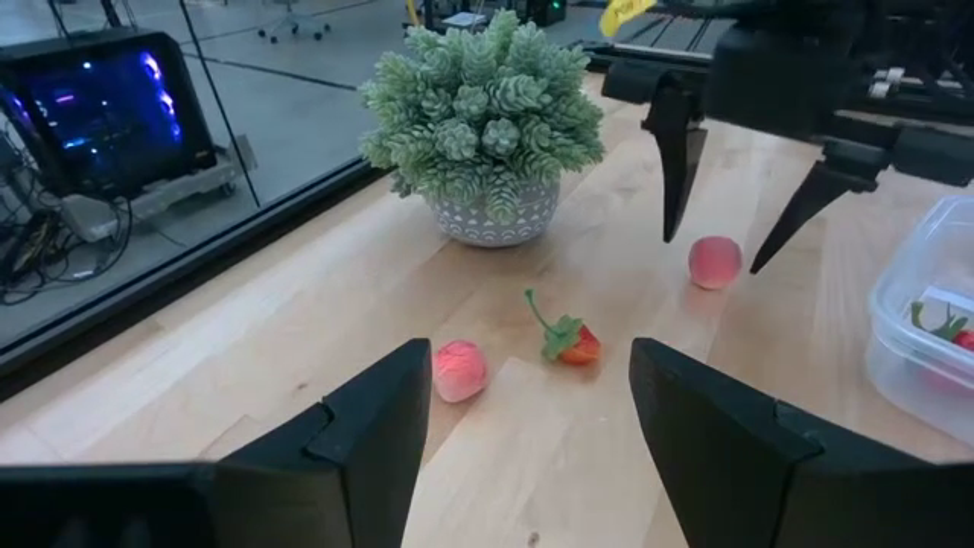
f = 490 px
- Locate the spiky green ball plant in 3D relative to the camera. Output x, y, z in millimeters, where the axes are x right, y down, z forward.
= (-3, -92, 272)
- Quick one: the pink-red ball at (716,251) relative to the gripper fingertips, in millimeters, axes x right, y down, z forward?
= (128, -35, 192)
